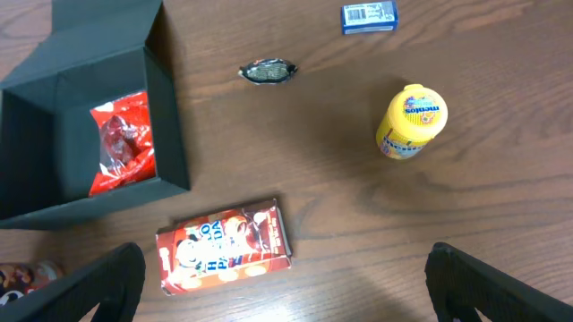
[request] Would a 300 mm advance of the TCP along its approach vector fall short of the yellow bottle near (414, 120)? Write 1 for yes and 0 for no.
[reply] 0
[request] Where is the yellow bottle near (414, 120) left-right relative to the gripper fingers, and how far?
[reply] Probably 12.8 cm right.
